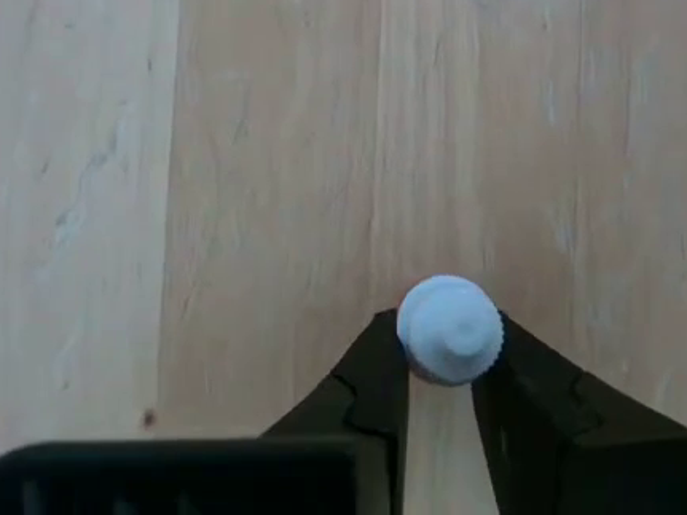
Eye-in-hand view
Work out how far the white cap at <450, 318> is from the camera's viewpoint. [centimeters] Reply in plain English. In camera coordinates, the white cap at <450, 318> has a depth of 7.9 centimeters.
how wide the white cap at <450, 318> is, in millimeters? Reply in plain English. The estimated width of the white cap at <450, 318> is 16 millimeters.
